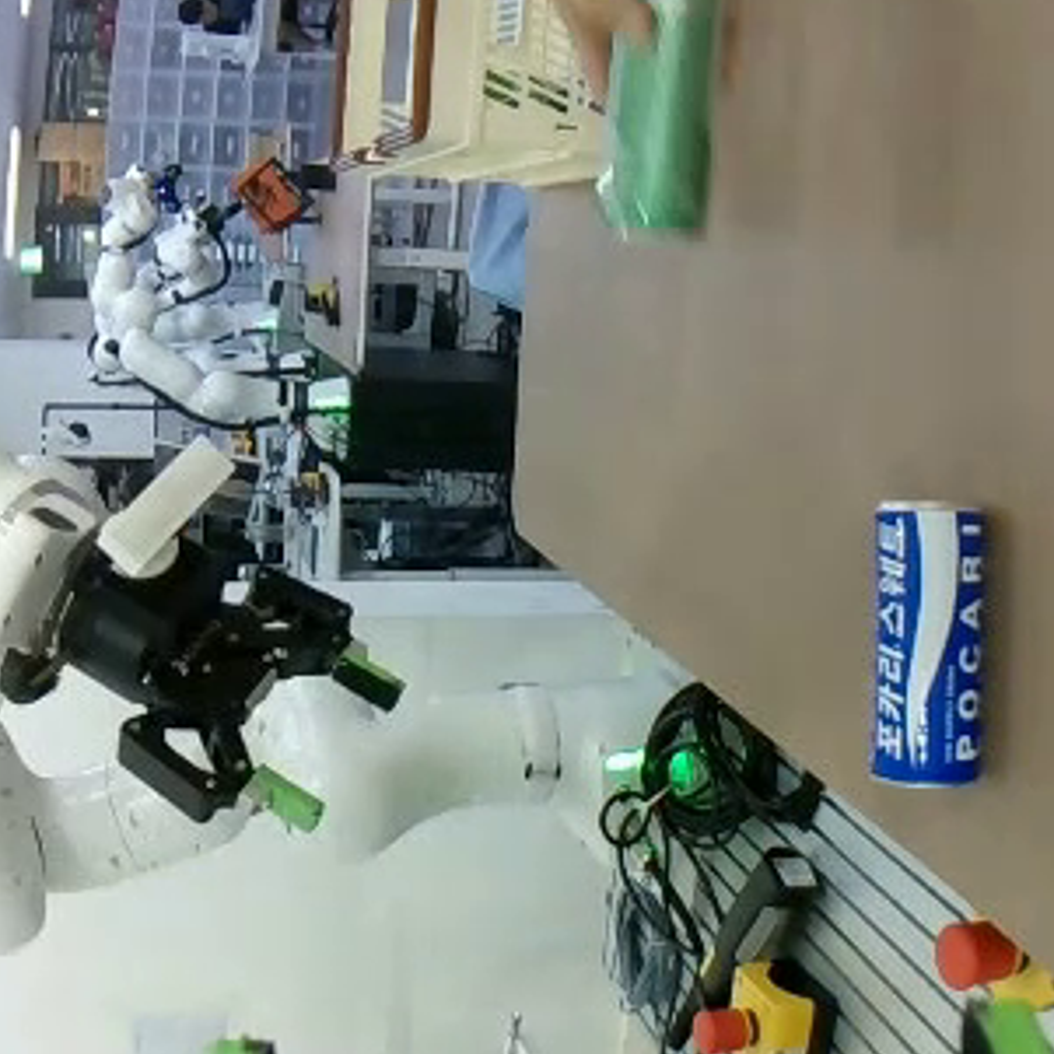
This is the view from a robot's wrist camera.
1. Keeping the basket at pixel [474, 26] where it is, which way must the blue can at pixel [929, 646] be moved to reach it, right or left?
Left
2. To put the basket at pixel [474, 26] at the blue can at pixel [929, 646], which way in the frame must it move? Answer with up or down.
Down
